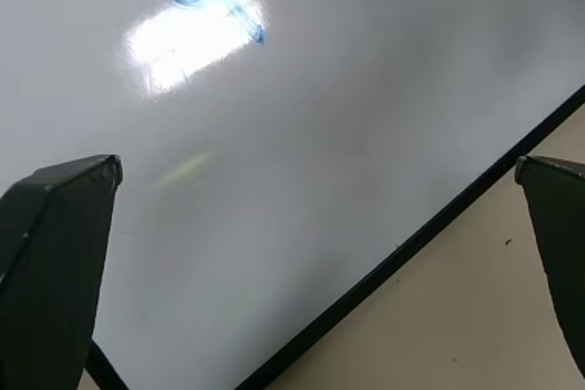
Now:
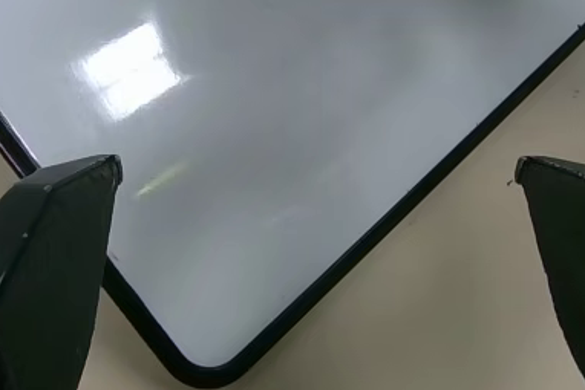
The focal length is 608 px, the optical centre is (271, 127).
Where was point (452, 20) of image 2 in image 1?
[456, 63]
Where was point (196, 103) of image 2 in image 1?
[171, 154]
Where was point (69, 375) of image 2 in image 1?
on the gripper
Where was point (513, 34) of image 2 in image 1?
[524, 77]
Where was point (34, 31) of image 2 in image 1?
[6, 79]
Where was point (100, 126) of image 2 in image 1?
hidden
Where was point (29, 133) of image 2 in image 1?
out of view
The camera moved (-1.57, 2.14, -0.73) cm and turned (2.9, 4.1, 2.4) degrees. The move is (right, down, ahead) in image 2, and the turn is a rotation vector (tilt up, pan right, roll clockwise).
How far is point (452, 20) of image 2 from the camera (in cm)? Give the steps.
Same point in image 1: (456, 63)
Lens distortion: small
Corrected for the turn = (456, 63) rotated by (-2.9, -4.1, -2.4) degrees = (407, 88)
Shift in y = 88 - 20 = 68 px
Pixels from centre = 88 - 127 = -39 px
Depth = (focal length * move down - pixels from centre * move ahead) / shift = (608 * 2.14 - (-39) * (-0.73)) / 68 = (1301.12 - 28.47) / 68 = 1272.65 / 68 = 18.7 cm
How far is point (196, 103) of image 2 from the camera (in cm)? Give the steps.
Same point in image 1: (171, 154)
Lens distortion: small
Corrected for the turn = (171, 154) rotated by (-2.9, -4.1, -2.4) degrees = (127, 191)
Shift in y = 191 - 103 = 88 px
Pixels from centre = 191 - 127 = 64 px
Depth = (focal length * move down - pixels from centre * move ahead) / shift = (608 * 2.14 - 64 * (-0.73)) / 88 = (1301.12 - (-46.72)) / 88 = 1347.84 / 88 = 15.3 cm
